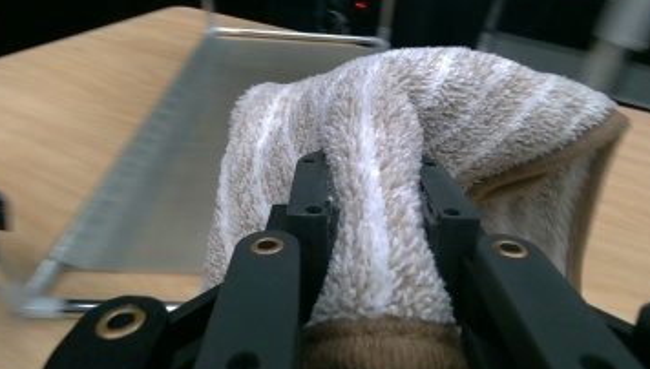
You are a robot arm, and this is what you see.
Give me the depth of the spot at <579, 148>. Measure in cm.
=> About 11.3 centimeters
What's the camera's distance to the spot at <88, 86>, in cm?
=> About 44.2 centimeters
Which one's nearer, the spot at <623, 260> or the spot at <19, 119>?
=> The spot at <623, 260>
